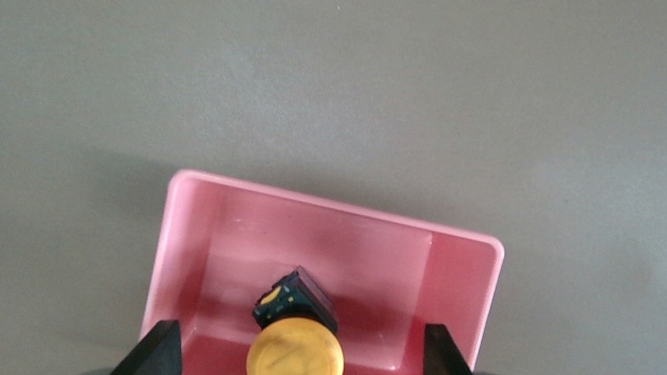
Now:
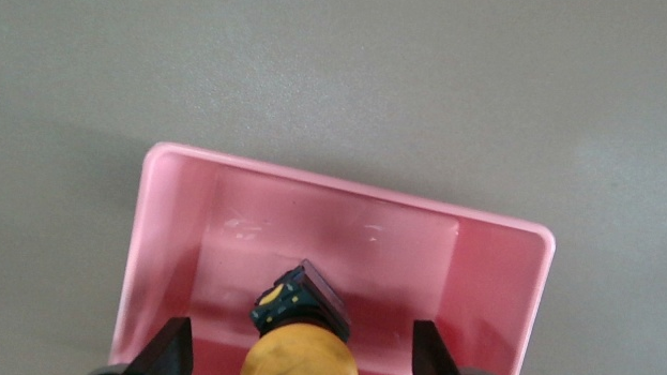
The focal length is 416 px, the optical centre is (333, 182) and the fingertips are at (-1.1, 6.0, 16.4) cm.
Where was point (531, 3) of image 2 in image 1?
[493, 46]
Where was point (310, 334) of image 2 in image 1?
[303, 326]
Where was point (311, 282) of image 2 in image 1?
[304, 285]
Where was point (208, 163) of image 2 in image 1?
[220, 185]
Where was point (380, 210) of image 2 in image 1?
[364, 224]
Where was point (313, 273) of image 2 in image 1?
[306, 278]
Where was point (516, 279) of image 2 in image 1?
[474, 281]
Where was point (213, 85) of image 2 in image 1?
[220, 114]
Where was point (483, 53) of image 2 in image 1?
[453, 88]
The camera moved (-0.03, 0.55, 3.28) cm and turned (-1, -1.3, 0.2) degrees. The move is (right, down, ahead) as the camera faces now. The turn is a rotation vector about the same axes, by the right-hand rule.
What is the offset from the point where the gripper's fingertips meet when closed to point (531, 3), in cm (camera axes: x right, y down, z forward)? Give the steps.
Match in image 1: (493, 46)
Lens distortion: small
Corrected for the turn = (493, 46) rotated by (1, 1.3, -0.2) degrees = (504, 36)
Shift in y = 36 - 3 = 33 px
Pixels from centre = 36 - 182 = -146 px
Depth = (focal length × move down - pixels from centre × move ahead) / shift = (416 × 0.55 - (-146) × 3.28) / 33 = (228.8 - (-478.88)) / 33 = 707.68 / 33 = 21.4 cm
Right of the camera ≈ 10.4 cm
Down from the camera ≈ -9.4 cm
From the fingertips = (right, down, depth) - fingertips = (10.4, -9.4, 21.4) - (-1.1, 6.0, 16.4) = (11.5, -15.4, 5.0) cm
Between the fingers? no
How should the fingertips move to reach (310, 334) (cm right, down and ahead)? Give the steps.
Match in image 1: (303, 326)
Lens distortion: small
Corrected for the turn = (303, 326) rotated by (1, 1.3, -0.2) degrees = (313, 318)
Shift in y = 318 - 334 = -16 px
Pixels from centre = 318 - 182 = 136 px
Depth = (focal length × move down - pixels from centre × move ahead) / shift = (416 × 0.55 - 136 × 3.28) / (-16) = (228.8 - 446.08) / (-16) = -217.28 / (-16) = 13.6 cm
Right of the camera = (x - centre x) × depth / focal length = (310 - 333) × 13.6 / 416 = -0.8 cm
Down from the camera = (y - centre y) × depth / focal length = (334 - 182) × 13.6 / 416 = 5.0 cm
From the fingertips = (right, down, depth) - fingertips = (-0.8, 5.0, 13.6) - (-1.1, 6.0, 16.4) = (0.3, -1.0, -2.8) cm
Between the fingers? maybe
